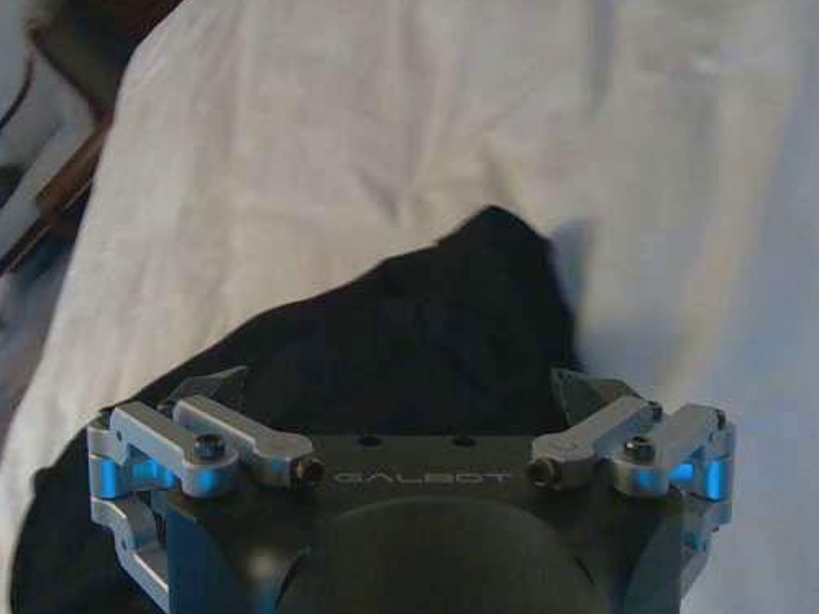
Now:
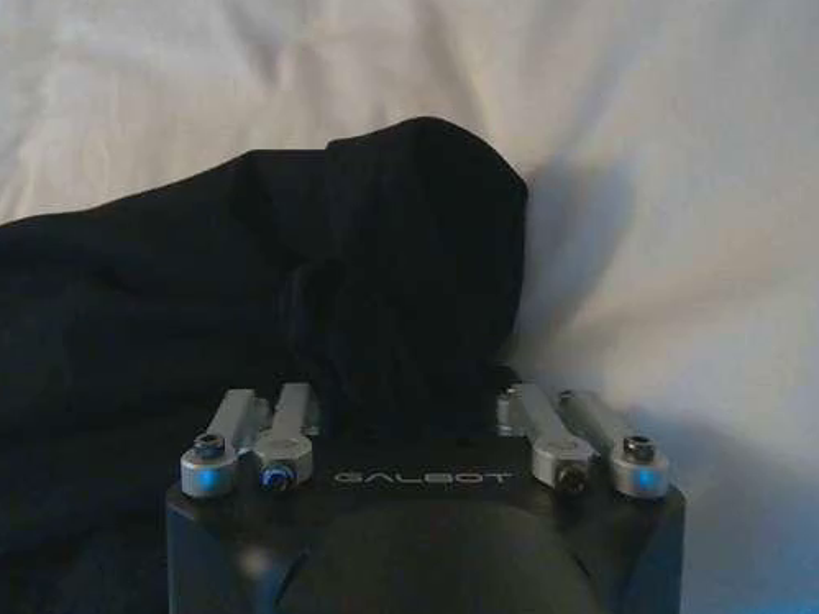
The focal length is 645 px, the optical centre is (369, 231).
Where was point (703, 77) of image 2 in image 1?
[646, 191]
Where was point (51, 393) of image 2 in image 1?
[291, 428]
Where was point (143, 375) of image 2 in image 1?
[346, 410]
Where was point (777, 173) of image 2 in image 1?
[685, 239]
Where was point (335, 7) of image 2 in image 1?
[430, 167]
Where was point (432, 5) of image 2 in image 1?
[492, 161]
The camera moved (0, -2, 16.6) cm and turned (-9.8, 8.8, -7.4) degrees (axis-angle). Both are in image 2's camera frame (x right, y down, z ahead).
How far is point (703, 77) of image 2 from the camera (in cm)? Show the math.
Same point in image 1: (646, 191)
Lens distortion: small
Corrected for the turn = (646, 191) rotated by (9.8, -8.8, 7.4) degrees = (549, 112)
Parallax in x = 549 − 703 = -154 px
Pixels from centre = 549 − 369 = 180 px
Depth = (focal length × move right − pixels from centre × move ahead) / parallax = (645 × 0 − 180 × 16.6) / (-154) = (0 − 2988) / (-154) = -2988 / (-154) = 19.4 cm
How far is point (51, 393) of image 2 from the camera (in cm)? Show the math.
Same point in image 1: (291, 428)
Lens distortion: small
Corrected for the turn = (291, 428) rotated by (9.8, -8.8, 7.4) degrees = (175, 299)
Parallax in x = 175 − 51 = 124 px
Pixels from centre = 175 − 369 = -194 px
Depth = (focal length × move right − pixels from centre × move ahead) / parallax = (645 × 0 − (-194) × 16.6) / 124 = (0 − (-3220.4)) / 124 = 3220.4 / 124 = 26.0 cm
